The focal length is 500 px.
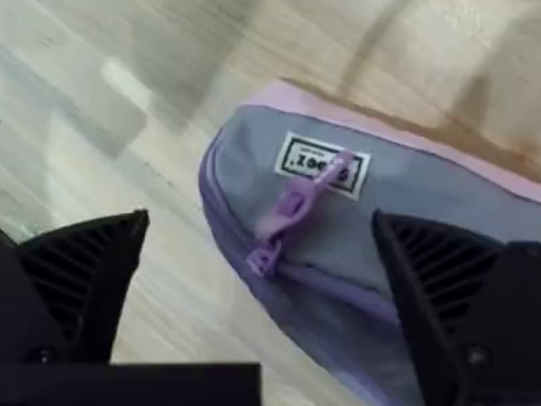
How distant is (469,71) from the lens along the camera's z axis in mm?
232

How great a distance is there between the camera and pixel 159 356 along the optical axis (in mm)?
393

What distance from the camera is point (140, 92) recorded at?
0.311m

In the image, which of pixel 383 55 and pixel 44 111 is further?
pixel 44 111

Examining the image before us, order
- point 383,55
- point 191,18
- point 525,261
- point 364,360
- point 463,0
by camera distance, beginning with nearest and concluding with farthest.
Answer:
1. point 525,261
2. point 364,360
3. point 463,0
4. point 383,55
5. point 191,18

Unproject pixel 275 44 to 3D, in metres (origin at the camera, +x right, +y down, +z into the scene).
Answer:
(0.002, -0.085, 0.264)

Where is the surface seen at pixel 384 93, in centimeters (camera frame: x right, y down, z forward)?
(5.7, -5.5, 25.1)

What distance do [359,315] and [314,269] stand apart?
0.079 ft

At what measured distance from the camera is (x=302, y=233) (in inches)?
8.12

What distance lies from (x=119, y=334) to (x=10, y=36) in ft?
0.783

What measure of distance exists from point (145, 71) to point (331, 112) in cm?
12.5

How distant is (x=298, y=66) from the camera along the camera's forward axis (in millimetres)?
264

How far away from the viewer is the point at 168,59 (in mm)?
294

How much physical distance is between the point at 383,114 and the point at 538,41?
7.4 cm

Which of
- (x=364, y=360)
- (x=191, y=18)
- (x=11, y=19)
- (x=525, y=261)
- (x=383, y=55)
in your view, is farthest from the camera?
(x=11, y=19)

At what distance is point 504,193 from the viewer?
0.686 ft

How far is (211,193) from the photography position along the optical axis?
218 millimetres

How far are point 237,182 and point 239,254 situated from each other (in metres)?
0.032

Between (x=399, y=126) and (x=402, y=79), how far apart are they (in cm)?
2.3

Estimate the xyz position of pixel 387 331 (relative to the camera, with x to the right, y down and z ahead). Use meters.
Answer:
(0.044, 0.049, 0.194)

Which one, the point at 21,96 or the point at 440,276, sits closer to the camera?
the point at 440,276

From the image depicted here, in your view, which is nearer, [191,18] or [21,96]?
[191,18]

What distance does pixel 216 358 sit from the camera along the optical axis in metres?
0.367
